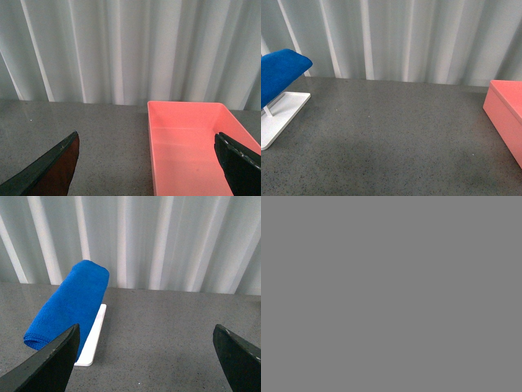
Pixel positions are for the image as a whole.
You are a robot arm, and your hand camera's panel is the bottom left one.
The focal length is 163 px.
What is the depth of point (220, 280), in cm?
68.9
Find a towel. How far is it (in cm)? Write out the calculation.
Position in the image: (70, 304)
Edge pixels: (48, 299), (95, 319)
Size in pixels = sqrt((95 - 48)^2 + (319 - 299)^2) = 51 px
True size: about 10.2 cm
Distance = focal length * true size / size in pixels = 163 * 10.2 / 51 = 32.6 cm
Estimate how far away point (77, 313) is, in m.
0.338
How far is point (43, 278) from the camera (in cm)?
71.2
